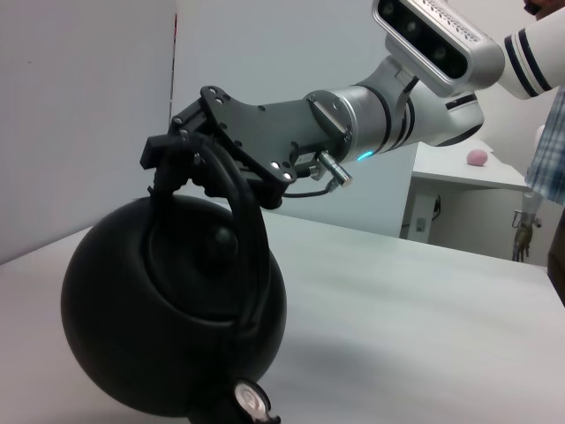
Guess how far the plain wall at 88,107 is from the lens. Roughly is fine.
Estimated at 66 cm.
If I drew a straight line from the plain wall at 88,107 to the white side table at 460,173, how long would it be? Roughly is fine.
128 cm
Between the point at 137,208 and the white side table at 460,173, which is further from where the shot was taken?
Farther: the white side table at 460,173
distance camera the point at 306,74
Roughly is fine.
I'd estimate 79 cm.
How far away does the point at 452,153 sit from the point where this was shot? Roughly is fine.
205 cm, roughly.
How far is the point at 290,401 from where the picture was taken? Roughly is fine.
About 40 cm from the camera.
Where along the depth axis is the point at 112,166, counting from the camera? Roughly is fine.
About 74 cm.
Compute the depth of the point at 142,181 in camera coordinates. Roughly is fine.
Looks like 82 cm.
